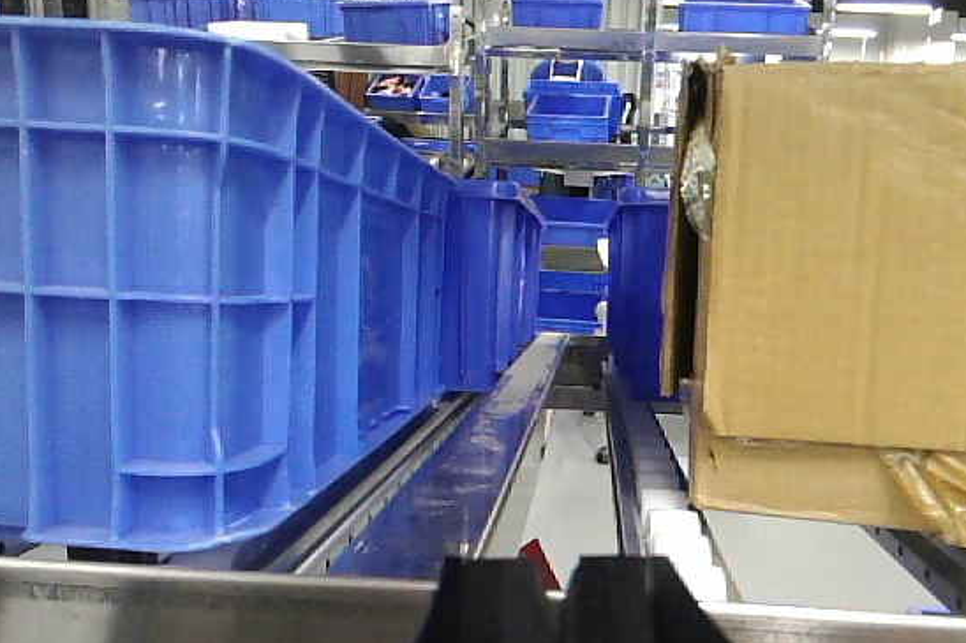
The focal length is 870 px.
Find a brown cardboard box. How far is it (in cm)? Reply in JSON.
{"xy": [891, 272], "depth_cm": 36.3}
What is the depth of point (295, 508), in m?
0.33
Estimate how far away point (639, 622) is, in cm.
9.9
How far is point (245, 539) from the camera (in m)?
0.30
